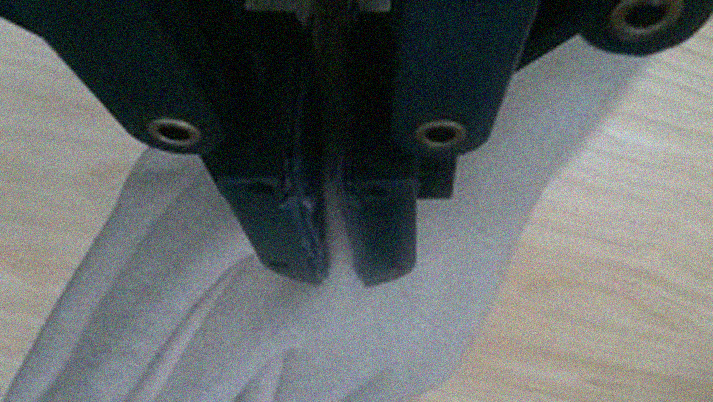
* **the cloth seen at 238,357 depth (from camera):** 101 millimeters
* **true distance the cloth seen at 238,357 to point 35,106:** 202 millimeters
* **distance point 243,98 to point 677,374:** 363 millimeters
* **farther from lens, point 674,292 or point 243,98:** point 674,292
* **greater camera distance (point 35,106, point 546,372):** point 546,372
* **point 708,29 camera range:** 229 millimeters
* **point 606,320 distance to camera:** 326 millimeters
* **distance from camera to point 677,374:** 352 millimeters
